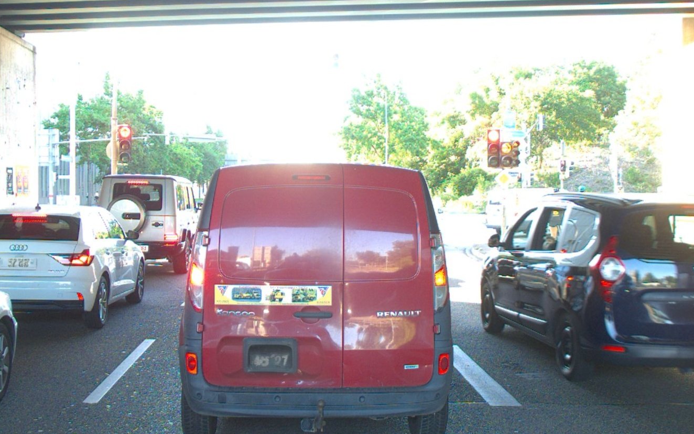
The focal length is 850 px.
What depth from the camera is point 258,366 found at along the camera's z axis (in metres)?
5.00

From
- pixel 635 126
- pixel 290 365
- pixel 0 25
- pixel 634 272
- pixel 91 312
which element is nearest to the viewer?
pixel 290 365

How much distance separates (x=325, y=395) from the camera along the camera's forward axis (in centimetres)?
500

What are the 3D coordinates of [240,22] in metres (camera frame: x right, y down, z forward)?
(-2.42, -4.20, 19.06)

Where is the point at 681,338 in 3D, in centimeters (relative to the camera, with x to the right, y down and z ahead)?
(261, 91, 671)

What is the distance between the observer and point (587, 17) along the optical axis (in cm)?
1846

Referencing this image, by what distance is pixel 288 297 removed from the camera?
16.6 feet

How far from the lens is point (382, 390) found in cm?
504

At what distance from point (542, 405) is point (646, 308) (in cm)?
111

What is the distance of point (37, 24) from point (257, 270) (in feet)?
51.1

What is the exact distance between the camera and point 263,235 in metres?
5.04

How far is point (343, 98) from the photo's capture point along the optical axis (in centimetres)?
7544

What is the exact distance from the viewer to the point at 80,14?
60.1 ft

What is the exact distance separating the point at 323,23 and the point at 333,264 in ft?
47.8

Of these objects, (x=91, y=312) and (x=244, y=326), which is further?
(x=91, y=312)

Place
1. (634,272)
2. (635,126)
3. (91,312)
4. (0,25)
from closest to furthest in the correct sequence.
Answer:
(634,272) → (91,312) → (0,25) → (635,126)

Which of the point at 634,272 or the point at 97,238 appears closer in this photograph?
the point at 634,272

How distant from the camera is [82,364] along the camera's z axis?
8004mm

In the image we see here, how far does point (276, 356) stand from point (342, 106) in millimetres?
72148

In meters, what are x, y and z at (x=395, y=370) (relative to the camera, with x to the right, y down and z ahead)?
(0.29, 0.88, 5.11)

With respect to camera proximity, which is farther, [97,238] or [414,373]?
[97,238]

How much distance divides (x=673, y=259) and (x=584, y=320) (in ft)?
3.15

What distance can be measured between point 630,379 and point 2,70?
14.5m
